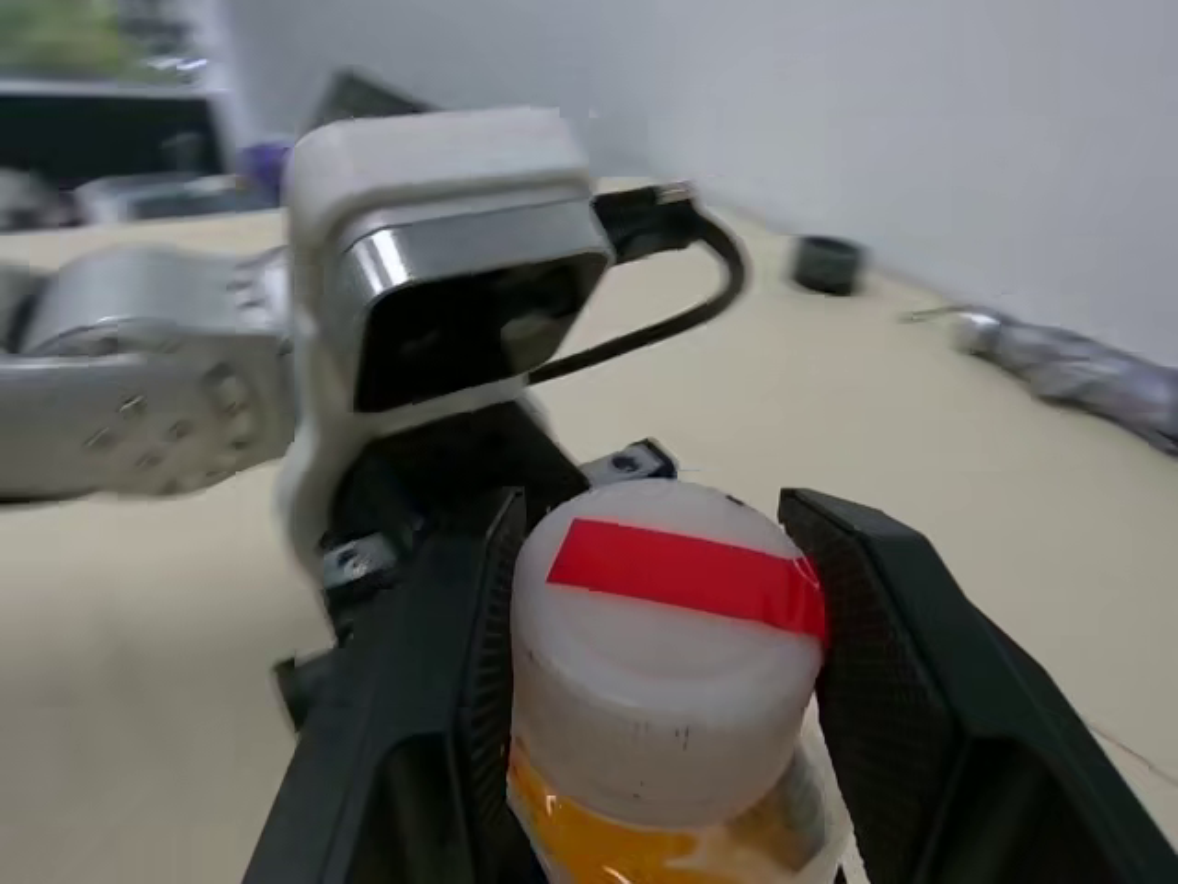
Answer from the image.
<question>How far away from the viewer does the white cap sit? I need it in millimetres. Answer in a sentence.</question>
<answer>The estimated depth of the white cap from the camera is 81 mm.</answer>
<question>How wide is the white cap, so I know how far to open the claw? I need it in millimetres. Answer in a sentence.</question>
<answer>The white cap is roughly 34 mm across.</answer>
